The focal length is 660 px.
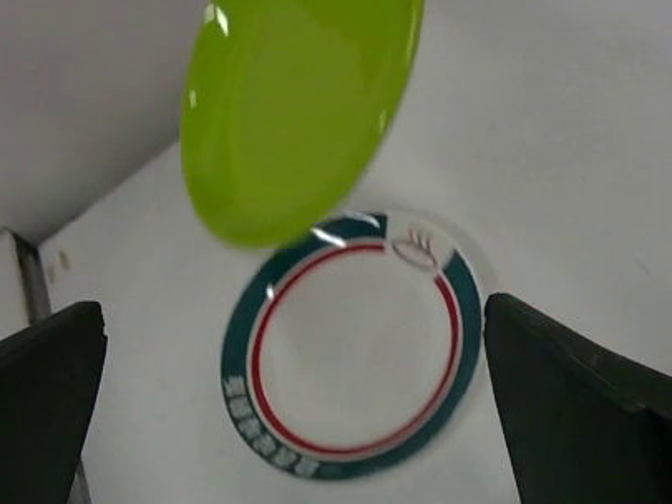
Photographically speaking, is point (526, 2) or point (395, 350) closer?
point (395, 350)

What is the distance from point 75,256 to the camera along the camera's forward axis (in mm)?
658

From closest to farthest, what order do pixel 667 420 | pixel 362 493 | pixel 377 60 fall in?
pixel 667 420
pixel 377 60
pixel 362 493

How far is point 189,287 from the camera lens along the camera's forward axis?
0.569 metres

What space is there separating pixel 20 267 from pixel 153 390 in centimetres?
26.0

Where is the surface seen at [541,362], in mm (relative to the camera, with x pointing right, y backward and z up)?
(35, -112, -18)

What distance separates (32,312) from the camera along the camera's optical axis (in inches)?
25.49

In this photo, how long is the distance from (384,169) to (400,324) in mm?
141

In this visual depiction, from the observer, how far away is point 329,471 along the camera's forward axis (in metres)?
0.433

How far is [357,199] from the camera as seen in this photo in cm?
53.6

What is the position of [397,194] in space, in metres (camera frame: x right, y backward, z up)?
(0.048, -0.521, 0.046)

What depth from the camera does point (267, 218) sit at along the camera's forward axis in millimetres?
245

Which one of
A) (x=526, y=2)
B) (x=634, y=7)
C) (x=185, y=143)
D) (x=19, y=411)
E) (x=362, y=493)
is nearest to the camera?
(x=19, y=411)

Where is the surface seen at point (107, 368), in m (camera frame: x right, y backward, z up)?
(-0.198, -0.565, -0.101)

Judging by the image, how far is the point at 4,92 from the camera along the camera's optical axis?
614 mm

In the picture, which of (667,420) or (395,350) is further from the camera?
(395,350)

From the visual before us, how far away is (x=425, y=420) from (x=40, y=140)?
1.614ft

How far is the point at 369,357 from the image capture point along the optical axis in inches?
18.15

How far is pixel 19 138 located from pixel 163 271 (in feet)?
0.728

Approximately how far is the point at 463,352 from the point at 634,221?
0.141 meters

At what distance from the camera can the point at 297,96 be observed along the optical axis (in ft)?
0.824

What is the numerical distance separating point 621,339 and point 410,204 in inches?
7.19

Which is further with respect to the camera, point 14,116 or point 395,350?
point 14,116
